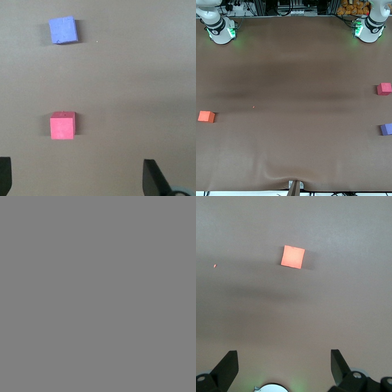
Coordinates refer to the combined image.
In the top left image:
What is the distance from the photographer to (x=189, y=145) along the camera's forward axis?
669 mm

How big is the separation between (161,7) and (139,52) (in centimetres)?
13.0

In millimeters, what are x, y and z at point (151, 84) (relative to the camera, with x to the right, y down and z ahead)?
(149, -38, 629)

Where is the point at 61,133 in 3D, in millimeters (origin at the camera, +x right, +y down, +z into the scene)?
(-97, 95, 605)

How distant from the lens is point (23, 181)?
685 mm

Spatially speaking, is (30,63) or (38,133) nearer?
(30,63)

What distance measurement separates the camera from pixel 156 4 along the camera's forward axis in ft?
1.912

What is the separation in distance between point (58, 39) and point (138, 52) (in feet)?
0.722

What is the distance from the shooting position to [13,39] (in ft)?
1.947

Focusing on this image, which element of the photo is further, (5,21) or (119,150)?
(119,150)

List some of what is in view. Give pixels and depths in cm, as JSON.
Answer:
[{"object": "pinkish-red cube", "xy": [62, 126], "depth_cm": 60.0}, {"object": "purple-blue cube", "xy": [62, 31], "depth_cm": 53.7}]

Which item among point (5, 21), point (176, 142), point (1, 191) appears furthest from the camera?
point (176, 142)

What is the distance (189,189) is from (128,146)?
23.5 cm

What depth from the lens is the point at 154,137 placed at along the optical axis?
26.06 inches

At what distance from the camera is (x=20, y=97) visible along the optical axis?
0.628 meters

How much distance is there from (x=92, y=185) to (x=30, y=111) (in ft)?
0.953

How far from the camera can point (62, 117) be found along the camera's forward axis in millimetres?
599

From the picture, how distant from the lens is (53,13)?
1.908 ft
